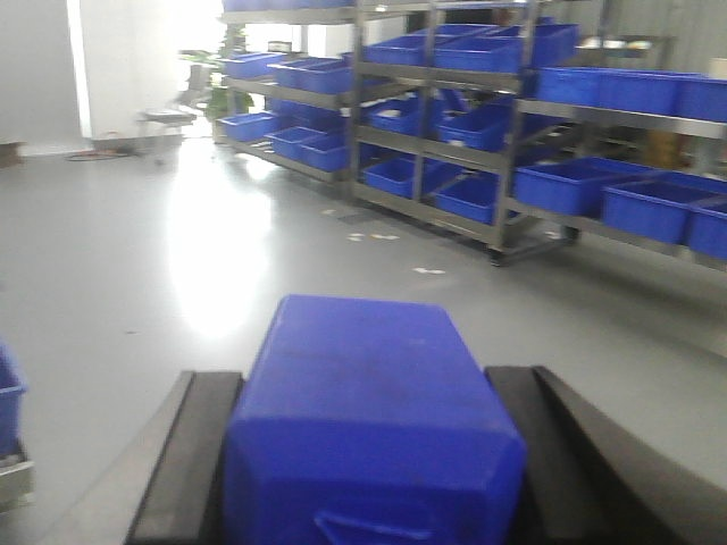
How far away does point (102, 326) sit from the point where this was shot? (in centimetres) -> 226.8
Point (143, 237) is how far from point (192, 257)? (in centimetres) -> 45.3
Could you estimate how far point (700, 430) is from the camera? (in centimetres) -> 171.3
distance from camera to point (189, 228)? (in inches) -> 133.9
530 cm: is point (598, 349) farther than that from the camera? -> No
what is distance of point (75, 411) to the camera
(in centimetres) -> 176.7
